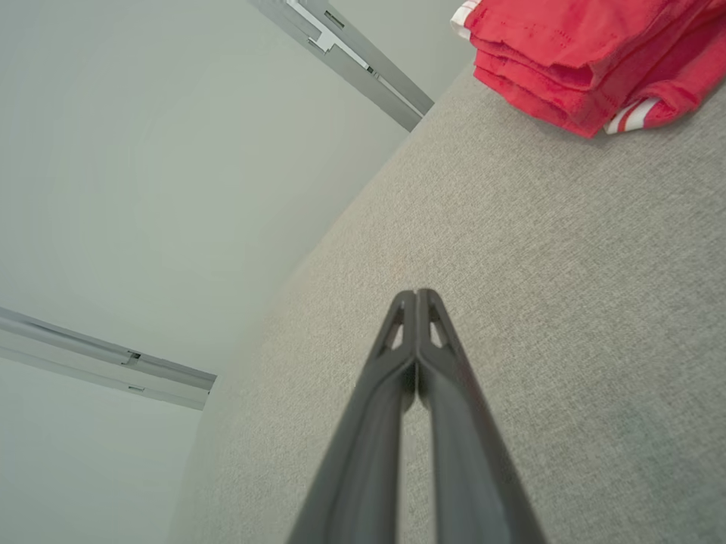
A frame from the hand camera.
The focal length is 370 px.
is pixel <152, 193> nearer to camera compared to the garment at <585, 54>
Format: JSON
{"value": false}
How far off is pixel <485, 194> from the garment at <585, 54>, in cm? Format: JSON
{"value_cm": 10.4}
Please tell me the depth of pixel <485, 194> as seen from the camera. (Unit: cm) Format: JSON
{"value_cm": 24.4}
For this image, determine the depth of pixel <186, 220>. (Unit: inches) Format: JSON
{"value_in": 34.0}
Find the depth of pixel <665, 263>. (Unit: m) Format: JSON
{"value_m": 0.139}
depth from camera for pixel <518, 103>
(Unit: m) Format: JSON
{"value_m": 0.206}
